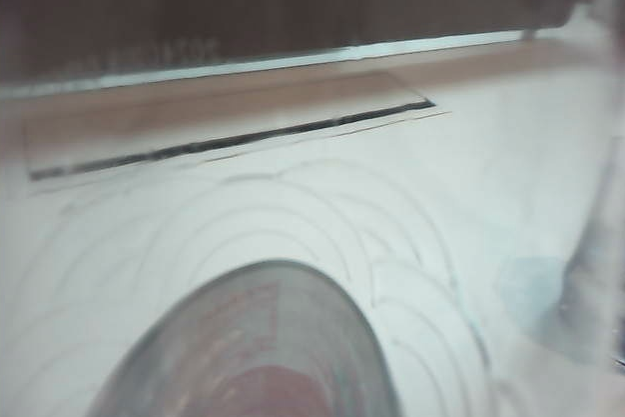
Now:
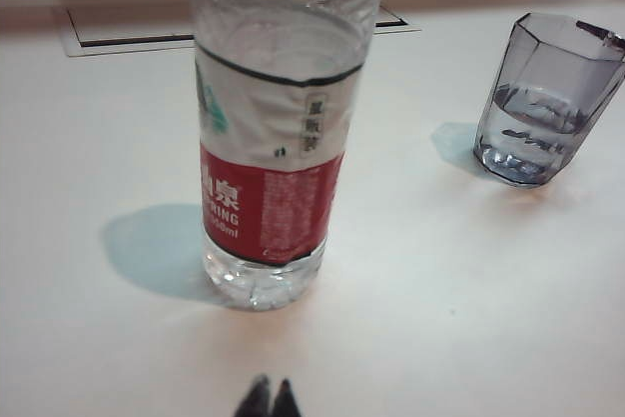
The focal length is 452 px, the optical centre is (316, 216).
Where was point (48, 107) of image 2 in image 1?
out of view
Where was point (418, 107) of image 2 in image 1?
[468, 235]
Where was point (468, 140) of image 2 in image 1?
[547, 291]
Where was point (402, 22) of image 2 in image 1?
[428, 103]
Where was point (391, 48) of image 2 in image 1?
[420, 142]
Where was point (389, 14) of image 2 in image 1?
[412, 93]
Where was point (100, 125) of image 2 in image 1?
[34, 322]
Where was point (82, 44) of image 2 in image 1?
[33, 177]
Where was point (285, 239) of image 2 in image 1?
out of view
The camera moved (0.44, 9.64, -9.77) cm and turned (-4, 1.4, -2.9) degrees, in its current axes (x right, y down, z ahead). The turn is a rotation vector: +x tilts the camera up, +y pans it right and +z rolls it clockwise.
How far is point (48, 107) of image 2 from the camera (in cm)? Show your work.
Match in image 1: out of view, so can't triangulate
Estimated depth ~ 33.6 cm
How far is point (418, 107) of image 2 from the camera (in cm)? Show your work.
Match in image 1: (468, 235)
Lens distortion: small
Corrected for the turn = (468, 235) rotated by (4, -1.4, 2.9) degrees = (455, 211)
Parallax in y = 211 - 107 = 104 px
Pixels from centre = 211 - 216 = -5 px
Depth = (focal length * move down - pixels from centre * move ahead) / parallax = (452 * 9.64 - (-5) * (-9.77)) / 104 = (4357.28 - 48.85) / 104 = 4308.43 / 104 = 41.4 cm
